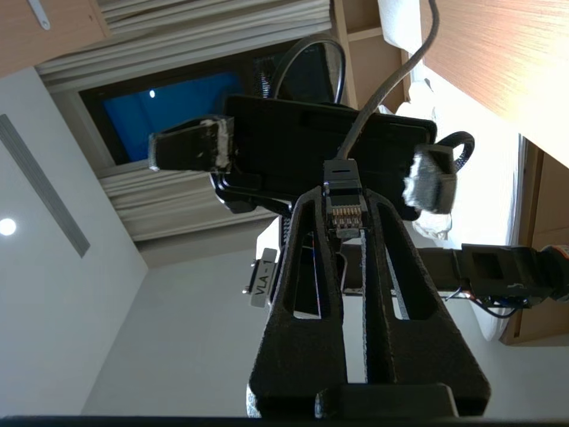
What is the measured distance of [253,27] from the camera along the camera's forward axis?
7.426 feet

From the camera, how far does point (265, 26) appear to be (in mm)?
2258

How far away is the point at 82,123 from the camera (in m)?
2.64

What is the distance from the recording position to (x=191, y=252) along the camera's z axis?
3.04 meters

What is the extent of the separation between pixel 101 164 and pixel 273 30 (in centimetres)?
152.0

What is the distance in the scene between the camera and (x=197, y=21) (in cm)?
226.1

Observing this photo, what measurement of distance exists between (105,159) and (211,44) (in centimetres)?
113.8

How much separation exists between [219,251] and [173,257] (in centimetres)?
37.5

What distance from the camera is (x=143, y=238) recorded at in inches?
119.75

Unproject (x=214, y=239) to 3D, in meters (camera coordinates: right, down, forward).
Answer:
(-0.534, 0.200, 3.007)

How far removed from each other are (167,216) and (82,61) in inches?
45.28

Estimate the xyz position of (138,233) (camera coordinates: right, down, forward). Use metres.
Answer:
(-1.119, 0.153, 3.020)

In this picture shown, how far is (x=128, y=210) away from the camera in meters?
2.90

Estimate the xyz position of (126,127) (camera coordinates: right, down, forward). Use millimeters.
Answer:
(-1095, -601, 2735)

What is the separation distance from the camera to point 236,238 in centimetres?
299.1

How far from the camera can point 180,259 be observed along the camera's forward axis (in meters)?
3.06
